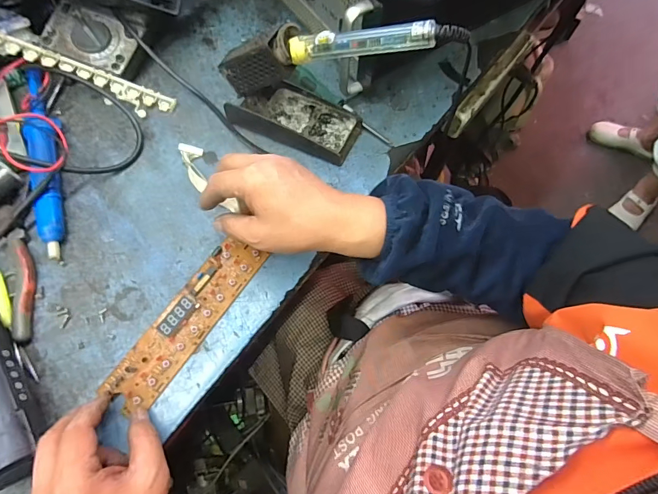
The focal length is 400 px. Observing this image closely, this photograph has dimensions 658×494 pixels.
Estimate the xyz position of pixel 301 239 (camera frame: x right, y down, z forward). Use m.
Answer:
(-0.024, -0.007, 0.353)

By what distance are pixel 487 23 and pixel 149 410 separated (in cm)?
67.4

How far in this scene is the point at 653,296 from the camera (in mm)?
269

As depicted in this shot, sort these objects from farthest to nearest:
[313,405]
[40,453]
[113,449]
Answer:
[313,405]
[113,449]
[40,453]

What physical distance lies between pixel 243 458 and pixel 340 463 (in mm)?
853

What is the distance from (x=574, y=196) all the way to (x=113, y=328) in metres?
1.60

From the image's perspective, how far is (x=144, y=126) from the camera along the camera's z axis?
0.52m

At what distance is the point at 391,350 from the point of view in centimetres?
38.9

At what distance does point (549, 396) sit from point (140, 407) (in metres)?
0.34

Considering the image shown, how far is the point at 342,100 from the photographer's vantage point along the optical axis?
521 millimetres

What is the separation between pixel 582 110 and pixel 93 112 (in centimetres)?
177.9

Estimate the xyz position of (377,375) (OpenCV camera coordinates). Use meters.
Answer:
(0.046, 0.122, 0.375)

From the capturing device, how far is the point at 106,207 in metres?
0.47

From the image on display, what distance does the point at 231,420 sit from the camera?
109.1 centimetres

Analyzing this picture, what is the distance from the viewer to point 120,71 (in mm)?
519

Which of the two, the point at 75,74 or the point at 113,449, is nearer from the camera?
the point at 113,449

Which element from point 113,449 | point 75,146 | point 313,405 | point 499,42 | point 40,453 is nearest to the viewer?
point 40,453

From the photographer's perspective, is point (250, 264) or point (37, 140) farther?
point (37, 140)

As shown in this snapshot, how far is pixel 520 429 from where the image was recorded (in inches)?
8.12

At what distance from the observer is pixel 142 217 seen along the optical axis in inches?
18.28

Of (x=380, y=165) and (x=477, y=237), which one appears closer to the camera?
(x=477, y=237)

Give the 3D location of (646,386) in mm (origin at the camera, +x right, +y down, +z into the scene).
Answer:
(152, 66, 189)

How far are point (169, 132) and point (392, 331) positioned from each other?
0.38 m
